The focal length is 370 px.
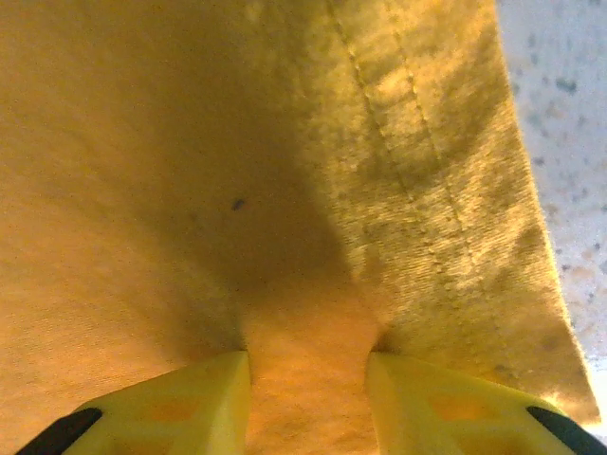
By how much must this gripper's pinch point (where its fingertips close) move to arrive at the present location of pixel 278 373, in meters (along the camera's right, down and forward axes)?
(-0.008, 0.001, 0.000)

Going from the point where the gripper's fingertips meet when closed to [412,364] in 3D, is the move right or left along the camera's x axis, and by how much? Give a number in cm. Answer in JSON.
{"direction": "right", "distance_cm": 2.2}

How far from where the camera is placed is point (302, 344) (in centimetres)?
8.9

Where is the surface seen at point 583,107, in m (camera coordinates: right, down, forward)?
(0.046, -0.020, 0.061)

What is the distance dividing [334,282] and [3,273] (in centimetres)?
7.7

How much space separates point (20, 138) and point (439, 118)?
0.078 meters

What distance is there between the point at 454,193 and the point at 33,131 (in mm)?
81

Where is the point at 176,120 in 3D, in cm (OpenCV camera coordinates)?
(-2.3, -2.0, 6.7)

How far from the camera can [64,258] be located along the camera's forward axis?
83 mm

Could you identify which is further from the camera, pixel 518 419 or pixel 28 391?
pixel 28 391

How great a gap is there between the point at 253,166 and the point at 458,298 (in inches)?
2.01

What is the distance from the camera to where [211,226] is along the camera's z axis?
76 mm

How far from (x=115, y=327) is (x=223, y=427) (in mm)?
41

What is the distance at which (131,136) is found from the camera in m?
0.069

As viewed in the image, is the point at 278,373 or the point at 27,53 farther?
the point at 278,373

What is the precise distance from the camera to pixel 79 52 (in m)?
0.063

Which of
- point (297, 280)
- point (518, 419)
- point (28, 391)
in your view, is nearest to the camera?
point (518, 419)

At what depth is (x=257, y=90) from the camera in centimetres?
6.4

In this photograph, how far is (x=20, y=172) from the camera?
0.243ft

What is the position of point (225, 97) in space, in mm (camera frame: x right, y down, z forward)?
(-14, -23, 65)

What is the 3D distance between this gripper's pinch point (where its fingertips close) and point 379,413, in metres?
0.019

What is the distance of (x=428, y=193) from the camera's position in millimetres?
70

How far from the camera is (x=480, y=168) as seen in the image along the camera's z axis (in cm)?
6.7

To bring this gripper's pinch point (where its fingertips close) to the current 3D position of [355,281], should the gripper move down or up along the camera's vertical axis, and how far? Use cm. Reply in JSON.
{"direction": "up", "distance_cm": 2.4}

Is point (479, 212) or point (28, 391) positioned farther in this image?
point (28, 391)

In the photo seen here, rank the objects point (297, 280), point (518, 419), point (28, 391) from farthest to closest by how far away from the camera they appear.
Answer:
point (28, 391) > point (297, 280) > point (518, 419)
